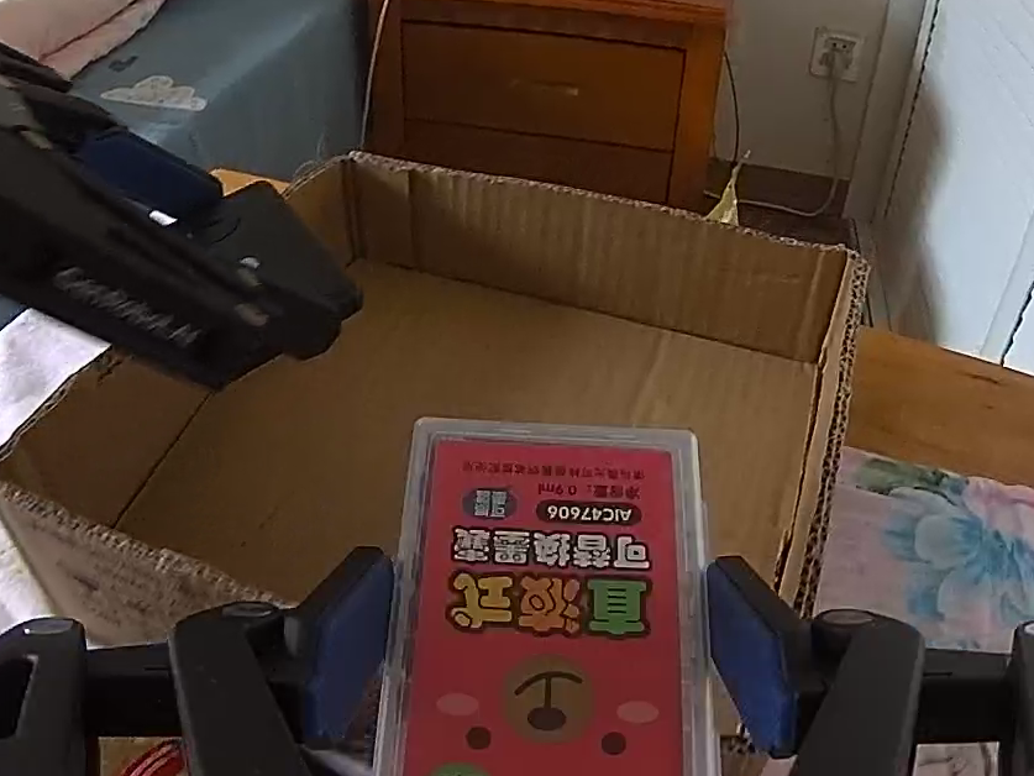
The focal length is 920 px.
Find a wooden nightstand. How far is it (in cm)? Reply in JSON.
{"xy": [571, 67], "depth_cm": 114.5}
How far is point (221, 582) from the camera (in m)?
0.233
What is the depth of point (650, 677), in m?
0.132
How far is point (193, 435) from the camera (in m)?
0.357
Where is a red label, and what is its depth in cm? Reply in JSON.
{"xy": [544, 708], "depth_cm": 12.9}
